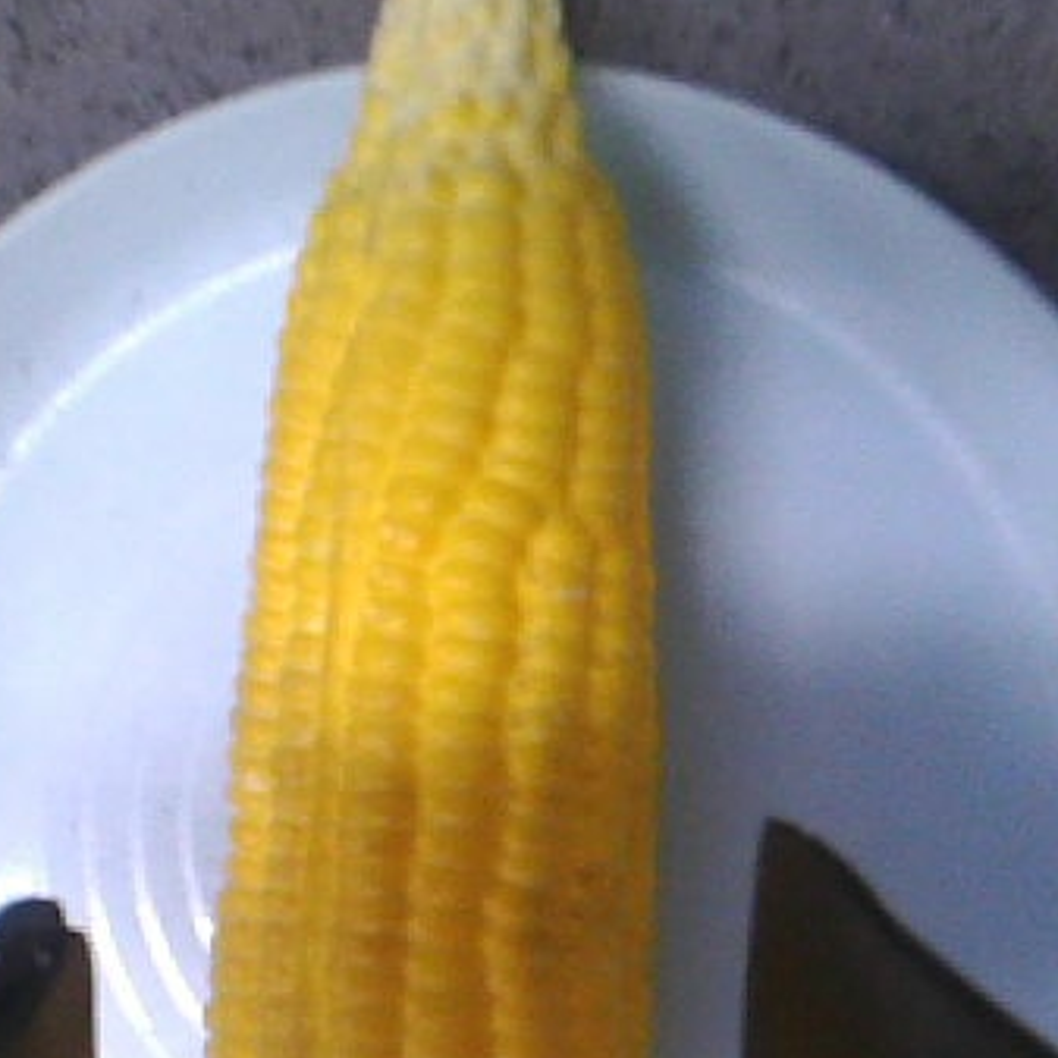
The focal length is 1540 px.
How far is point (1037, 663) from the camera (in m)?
0.180
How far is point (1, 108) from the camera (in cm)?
21.5
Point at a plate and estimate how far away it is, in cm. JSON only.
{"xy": [949, 632], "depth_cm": 18.5}
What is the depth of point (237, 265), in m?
0.200
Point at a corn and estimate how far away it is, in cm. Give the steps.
Position in the image: (431, 952)
Opposite edges: (250, 626), (651, 654)
Size in pixels = sqrt((651 - 250)**2 + (654 - 626)**2) = 402 px
Actual size ~ 4.2 cm
Depth = focal length * actual size / size in pixels = 1540 * 4.2 / 402 = 16.1 cm
